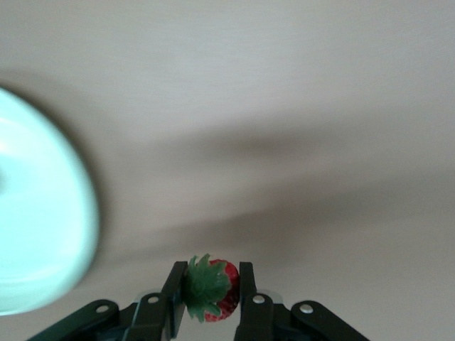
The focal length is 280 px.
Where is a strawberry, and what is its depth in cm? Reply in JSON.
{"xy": [210, 290], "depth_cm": 13.3}
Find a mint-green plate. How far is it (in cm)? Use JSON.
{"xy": [50, 218], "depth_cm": 23.1}
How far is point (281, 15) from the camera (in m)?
0.192
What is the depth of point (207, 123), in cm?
21.3
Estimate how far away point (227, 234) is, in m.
0.236
